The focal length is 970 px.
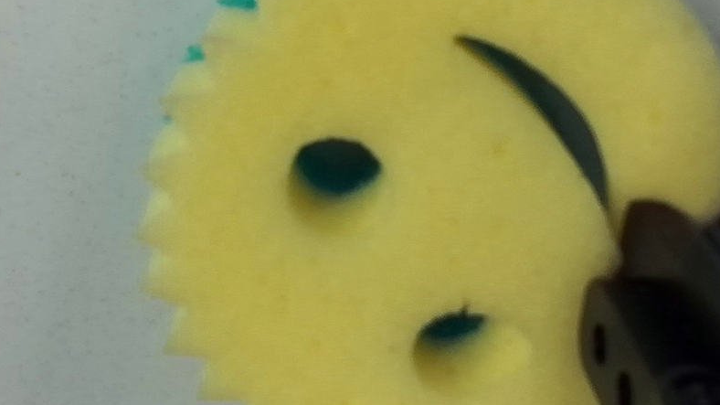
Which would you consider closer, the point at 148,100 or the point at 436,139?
the point at 436,139

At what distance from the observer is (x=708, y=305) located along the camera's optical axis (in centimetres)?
12.6

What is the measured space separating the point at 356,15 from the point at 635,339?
58 mm

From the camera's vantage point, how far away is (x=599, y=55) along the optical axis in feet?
0.470

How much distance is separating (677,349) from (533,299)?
30mm

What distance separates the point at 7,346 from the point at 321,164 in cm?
8.9

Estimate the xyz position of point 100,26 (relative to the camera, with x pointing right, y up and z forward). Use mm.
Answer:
(-47, 32, 177)

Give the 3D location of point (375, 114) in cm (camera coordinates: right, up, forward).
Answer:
(0.2, 1.3, 14.4)

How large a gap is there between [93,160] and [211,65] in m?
0.057

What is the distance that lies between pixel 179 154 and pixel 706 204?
0.260 feet

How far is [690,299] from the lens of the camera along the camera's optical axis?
131 millimetres

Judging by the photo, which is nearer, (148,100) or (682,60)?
(682,60)

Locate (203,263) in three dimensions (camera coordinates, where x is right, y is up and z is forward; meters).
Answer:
(-0.024, -0.009, 0.148)

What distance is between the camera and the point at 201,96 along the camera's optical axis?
5.53 inches

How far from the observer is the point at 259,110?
0.142m

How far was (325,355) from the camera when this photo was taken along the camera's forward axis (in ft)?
0.508

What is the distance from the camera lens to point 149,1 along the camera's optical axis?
176 mm

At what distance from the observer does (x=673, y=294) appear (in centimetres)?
13.6

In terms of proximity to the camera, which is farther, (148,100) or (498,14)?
(148,100)

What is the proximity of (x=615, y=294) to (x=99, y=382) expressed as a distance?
114mm

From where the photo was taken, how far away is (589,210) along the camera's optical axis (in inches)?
5.88
